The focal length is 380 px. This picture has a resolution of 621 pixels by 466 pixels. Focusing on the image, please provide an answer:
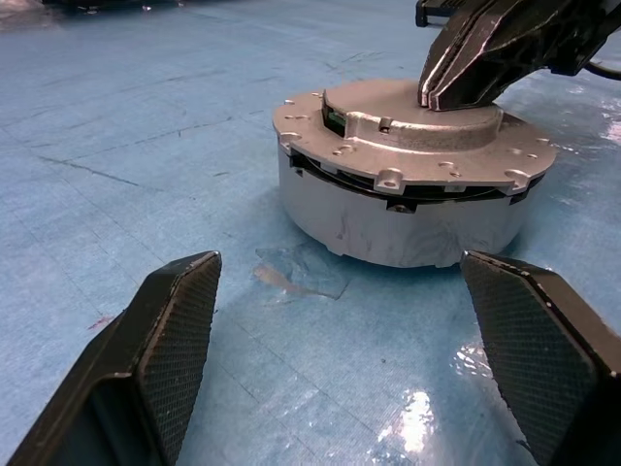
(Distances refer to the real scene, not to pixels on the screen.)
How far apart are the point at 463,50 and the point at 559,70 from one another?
0.060 meters

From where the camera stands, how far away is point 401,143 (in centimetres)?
11.1

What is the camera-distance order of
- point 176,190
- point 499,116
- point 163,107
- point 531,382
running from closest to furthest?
point 531,382 < point 499,116 < point 176,190 < point 163,107

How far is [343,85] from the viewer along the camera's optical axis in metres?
0.141

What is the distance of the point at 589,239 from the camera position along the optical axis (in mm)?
144

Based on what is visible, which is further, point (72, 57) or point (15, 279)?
point (72, 57)

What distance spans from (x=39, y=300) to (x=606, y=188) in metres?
0.233

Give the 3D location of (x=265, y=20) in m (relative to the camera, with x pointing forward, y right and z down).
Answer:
(0.463, -0.054, -0.269)

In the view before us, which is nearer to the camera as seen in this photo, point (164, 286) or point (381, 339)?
point (164, 286)

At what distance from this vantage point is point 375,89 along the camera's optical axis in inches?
5.41

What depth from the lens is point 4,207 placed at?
0.511ft

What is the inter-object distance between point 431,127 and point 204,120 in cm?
15.7

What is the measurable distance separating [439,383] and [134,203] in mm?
134

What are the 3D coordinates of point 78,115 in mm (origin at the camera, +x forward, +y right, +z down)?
(231, -142, -76)

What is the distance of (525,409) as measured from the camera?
0.075 m

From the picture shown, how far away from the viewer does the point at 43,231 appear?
0.144 meters

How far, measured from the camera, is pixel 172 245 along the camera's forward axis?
139 mm

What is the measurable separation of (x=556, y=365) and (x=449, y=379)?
38 millimetres

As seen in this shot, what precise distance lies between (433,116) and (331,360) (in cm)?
7.8

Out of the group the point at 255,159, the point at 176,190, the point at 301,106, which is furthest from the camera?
the point at 255,159

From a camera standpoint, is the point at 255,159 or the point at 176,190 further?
the point at 255,159

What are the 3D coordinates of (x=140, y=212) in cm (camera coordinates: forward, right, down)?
(15.5, -6.9, -1.1)

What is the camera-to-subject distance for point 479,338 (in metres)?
0.109
